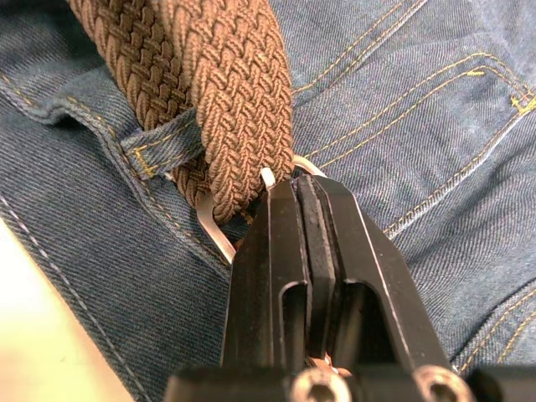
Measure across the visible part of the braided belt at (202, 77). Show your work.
True span ≈ 4.5 cm
Endpoints: (136, 117), (279, 32)
Apparent span = √((279 − 136)² + (117 − 32)²) = 166 px
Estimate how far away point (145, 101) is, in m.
0.090
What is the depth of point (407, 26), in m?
0.171
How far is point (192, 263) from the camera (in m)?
0.099
